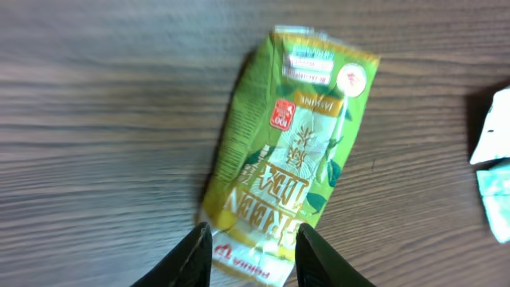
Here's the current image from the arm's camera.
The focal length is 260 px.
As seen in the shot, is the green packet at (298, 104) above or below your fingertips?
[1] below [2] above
2
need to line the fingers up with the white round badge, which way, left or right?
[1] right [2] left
1
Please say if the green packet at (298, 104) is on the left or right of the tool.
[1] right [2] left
1
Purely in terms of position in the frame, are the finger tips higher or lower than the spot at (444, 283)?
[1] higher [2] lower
1
